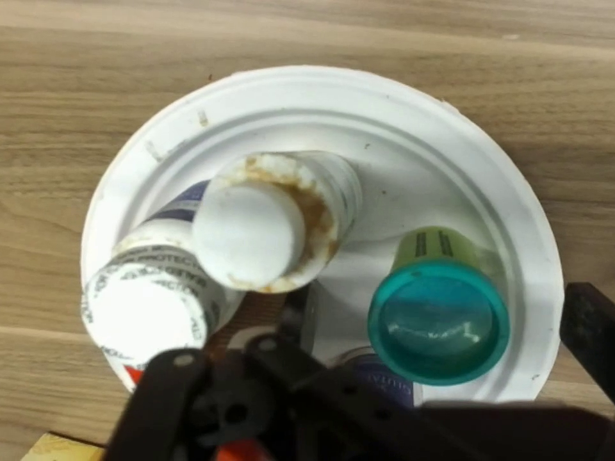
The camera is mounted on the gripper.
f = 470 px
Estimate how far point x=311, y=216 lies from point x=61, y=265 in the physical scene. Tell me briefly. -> Straight-line distance, point x=61, y=265 to point x=311, y=216: 17.3 cm.
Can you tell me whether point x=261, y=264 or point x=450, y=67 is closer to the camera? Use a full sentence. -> Of point x=261, y=264 and point x=450, y=67, nearest the camera position is point x=261, y=264.
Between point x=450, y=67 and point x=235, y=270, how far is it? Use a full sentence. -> The 3D distance between point x=235, y=270 and point x=450, y=67 comes to 11.9 cm.
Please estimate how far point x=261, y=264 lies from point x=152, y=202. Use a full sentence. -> Point x=261, y=264 and point x=152, y=202 sit about 9.9 cm from each other.
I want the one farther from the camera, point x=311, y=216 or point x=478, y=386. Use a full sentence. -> Looking at point x=311, y=216 and point x=478, y=386, the one further back is point x=478, y=386.
